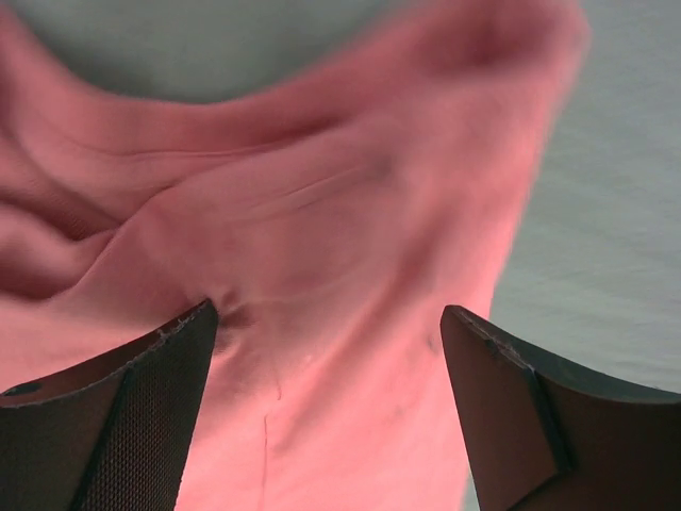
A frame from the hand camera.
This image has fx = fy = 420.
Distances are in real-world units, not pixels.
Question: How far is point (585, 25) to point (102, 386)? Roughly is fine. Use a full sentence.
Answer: In the real scene, point (585, 25) and point (102, 386) are separated by 7 inches, point to point.

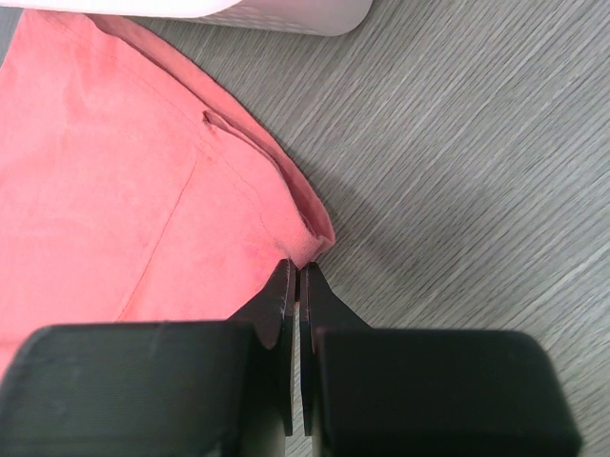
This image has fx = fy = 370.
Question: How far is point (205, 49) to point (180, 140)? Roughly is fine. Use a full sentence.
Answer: In the real scene, point (205, 49) and point (180, 140) are separated by 2 inches, point to point.

